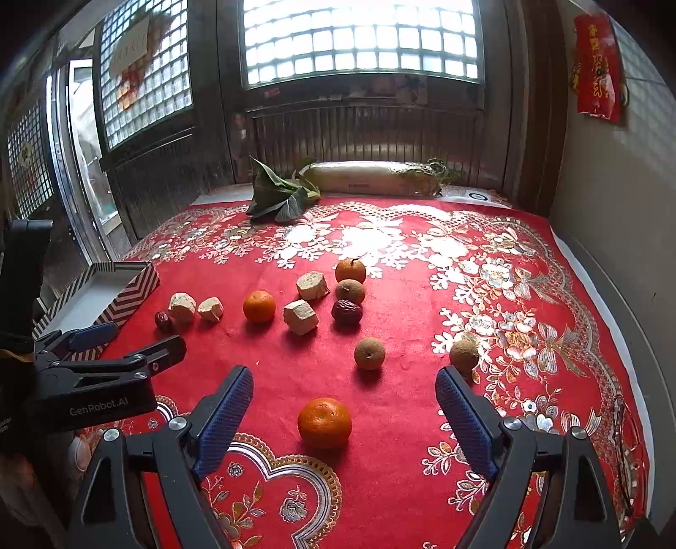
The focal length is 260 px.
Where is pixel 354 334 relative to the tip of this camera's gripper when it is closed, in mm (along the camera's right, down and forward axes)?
(11, -6, 99)

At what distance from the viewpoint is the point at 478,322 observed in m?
0.226

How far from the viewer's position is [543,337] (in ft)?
0.655

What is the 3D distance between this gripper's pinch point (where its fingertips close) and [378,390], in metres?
0.070

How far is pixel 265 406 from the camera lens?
179 millimetres

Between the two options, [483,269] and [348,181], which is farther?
[348,181]

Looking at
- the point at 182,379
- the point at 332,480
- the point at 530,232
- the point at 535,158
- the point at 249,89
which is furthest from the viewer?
the point at 249,89

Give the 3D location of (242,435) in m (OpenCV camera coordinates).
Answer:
(-0.070, 0.096, 0.159)

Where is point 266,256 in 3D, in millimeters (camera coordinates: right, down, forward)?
(-100, -60, 339)

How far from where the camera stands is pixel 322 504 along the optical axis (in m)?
0.123

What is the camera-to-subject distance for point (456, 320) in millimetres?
231

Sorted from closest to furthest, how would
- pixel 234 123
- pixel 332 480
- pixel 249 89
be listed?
pixel 332 480, pixel 249 89, pixel 234 123

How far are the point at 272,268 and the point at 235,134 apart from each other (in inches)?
23.01

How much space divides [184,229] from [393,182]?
0.432m

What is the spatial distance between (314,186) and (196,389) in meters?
0.422

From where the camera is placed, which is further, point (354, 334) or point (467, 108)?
point (467, 108)

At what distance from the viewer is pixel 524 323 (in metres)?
0.217

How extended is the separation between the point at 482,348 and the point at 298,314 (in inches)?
6.44

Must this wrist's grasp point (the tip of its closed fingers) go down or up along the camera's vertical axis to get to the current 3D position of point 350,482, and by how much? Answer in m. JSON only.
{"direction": "down", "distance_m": 0.077}

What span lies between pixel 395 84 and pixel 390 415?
667mm

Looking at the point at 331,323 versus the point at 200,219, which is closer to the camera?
the point at 331,323

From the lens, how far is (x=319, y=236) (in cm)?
36.7

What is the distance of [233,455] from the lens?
146mm

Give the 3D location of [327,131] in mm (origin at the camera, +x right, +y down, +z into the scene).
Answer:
(-34, -445, 580)

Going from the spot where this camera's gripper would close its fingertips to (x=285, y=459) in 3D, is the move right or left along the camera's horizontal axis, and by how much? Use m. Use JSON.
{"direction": "left", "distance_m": 0.037}

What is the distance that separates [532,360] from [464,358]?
7.9 centimetres

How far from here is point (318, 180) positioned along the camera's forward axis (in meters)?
0.492
